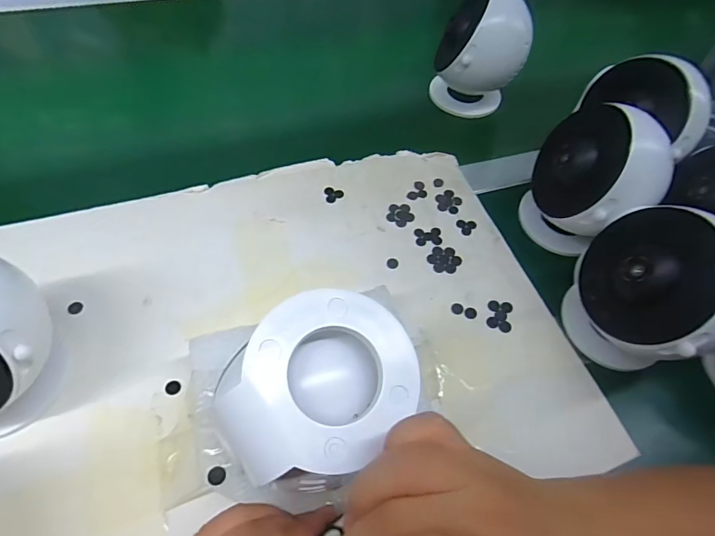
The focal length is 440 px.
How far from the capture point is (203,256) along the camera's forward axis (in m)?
0.39

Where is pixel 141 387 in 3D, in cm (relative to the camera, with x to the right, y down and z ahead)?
(-15.5, 8.6, 32.9)

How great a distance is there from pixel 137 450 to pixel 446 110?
0.46m

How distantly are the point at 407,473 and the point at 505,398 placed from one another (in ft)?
0.64

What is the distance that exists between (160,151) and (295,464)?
1.21 m

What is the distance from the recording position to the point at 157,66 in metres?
1.13

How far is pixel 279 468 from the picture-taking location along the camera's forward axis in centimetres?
19.6

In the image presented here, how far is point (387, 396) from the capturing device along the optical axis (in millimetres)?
216

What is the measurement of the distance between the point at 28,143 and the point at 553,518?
1297mm

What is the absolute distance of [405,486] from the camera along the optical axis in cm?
16.5

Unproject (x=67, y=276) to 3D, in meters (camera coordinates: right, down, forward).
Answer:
(-0.231, 0.007, 0.369)

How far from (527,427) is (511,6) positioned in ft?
1.32

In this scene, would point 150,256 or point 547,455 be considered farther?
point 150,256

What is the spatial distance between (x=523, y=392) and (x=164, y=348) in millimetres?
278

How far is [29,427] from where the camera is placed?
31.1 centimetres

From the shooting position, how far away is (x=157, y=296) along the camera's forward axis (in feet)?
1.21

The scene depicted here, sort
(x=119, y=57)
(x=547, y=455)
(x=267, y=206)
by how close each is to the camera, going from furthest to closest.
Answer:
(x=119, y=57), (x=267, y=206), (x=547, y=455)

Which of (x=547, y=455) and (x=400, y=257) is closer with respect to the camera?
(x=547, y=455)

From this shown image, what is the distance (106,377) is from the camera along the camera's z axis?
33.3 cm

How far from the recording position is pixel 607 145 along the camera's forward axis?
0.34 meters

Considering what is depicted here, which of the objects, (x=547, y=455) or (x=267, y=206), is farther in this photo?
(x=267, y=206)

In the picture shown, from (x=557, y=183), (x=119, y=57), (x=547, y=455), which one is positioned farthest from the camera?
(x=119, y=57)

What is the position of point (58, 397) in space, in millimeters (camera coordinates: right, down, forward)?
(-209, 91, 324)
